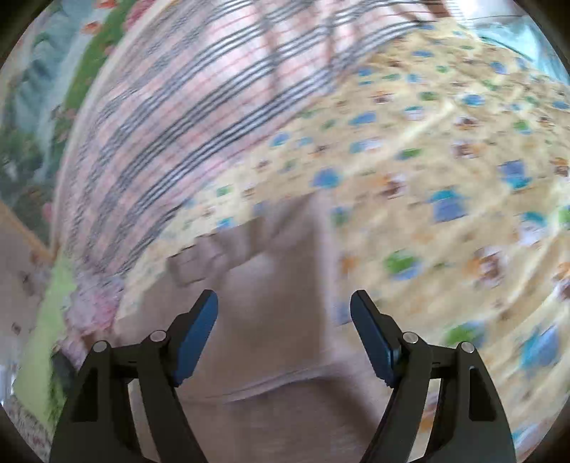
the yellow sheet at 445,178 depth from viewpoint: 0.14 meters
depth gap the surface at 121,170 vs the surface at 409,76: 0.17 meters
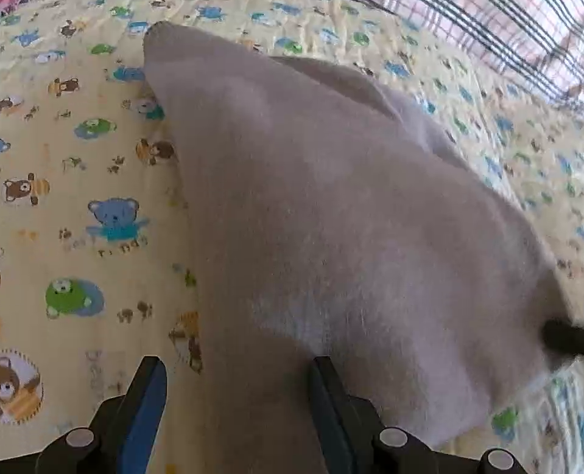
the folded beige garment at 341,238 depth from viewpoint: 0.15 meters
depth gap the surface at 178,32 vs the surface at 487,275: 0.06 meters
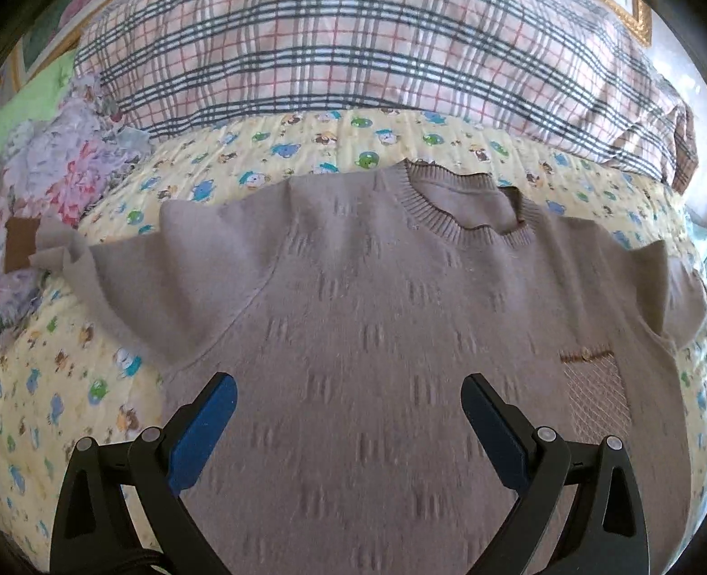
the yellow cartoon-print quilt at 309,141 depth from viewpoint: 0.30 meters
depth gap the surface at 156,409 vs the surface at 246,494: 0.03 meters
